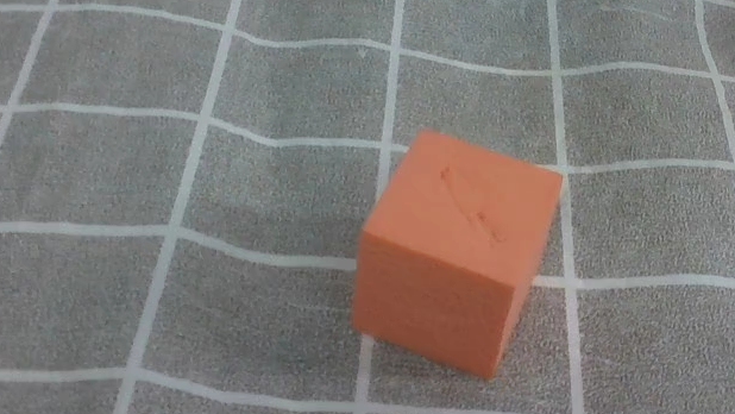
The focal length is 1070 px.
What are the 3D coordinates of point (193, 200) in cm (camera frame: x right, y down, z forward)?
(-4.2, -0.2, 26.5)

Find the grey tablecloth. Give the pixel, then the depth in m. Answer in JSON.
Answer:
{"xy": [14, 101], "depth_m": 0.284}

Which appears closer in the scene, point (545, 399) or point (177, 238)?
point (545, 399)

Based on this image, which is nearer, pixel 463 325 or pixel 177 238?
pixel 463 325

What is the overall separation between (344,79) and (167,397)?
0.108 meters

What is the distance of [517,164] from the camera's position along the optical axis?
0.228 meters

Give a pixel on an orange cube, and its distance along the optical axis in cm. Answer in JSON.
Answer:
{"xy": [454, 250], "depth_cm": 21.0}

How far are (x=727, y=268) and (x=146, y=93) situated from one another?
0.511 feet

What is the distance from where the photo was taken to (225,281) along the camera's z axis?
0.815 feet

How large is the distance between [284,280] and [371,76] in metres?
0.076

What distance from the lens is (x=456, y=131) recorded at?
0.287 metres

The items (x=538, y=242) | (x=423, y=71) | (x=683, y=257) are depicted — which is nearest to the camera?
(x=538, y=242)

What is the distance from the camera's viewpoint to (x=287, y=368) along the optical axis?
23.3cm

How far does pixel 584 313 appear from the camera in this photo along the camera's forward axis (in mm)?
247

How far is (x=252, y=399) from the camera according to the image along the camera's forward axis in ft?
0.748

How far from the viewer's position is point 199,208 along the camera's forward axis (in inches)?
10.35

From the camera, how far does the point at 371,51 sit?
306 mm

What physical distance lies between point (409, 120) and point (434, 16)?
0.154 feet

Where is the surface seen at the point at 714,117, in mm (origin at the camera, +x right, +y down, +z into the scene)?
(98, -26, 297)
